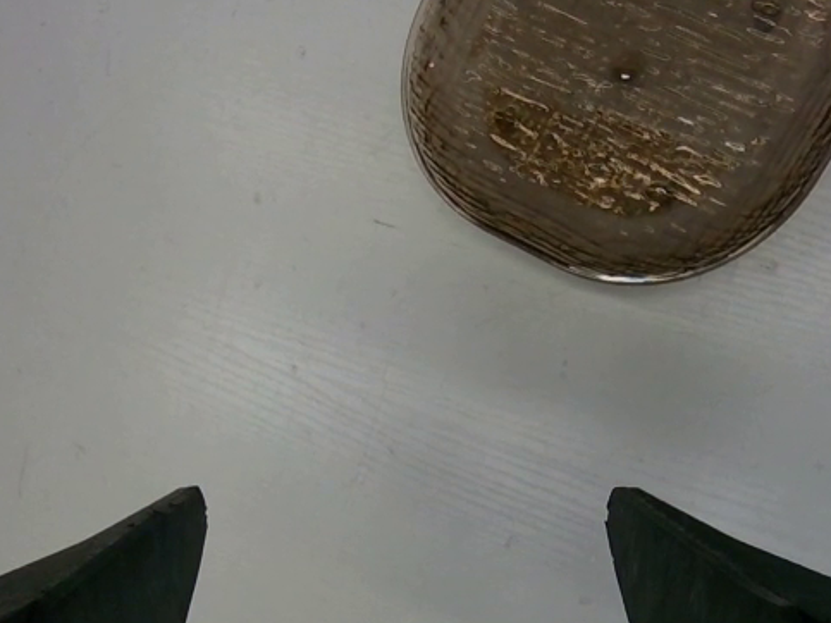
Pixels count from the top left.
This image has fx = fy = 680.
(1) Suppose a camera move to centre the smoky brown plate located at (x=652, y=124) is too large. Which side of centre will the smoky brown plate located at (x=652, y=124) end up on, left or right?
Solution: left
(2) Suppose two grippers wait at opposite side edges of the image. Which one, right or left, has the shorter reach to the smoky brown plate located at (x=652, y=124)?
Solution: right
